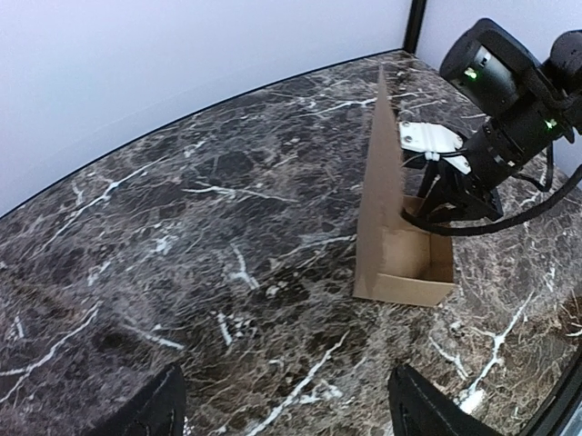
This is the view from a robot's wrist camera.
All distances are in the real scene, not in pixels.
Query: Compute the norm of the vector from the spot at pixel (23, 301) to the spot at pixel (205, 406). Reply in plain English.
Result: My estimate is 325 millimetres.
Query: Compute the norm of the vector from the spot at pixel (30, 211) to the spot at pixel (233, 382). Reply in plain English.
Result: My estimate is 472 millimetres.
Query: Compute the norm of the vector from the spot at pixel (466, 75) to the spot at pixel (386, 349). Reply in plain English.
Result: My estimate is 281 millimetres.
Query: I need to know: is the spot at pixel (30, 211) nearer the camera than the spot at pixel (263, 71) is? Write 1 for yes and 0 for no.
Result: 1
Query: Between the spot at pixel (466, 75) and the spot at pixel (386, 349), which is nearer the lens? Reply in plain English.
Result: The spot at pixel (466, 75) is in front.
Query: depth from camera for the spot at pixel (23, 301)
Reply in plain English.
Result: Roughly 345 millimetres from the viewpoint.
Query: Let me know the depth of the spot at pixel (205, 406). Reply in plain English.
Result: I'd say 283 millimetres.
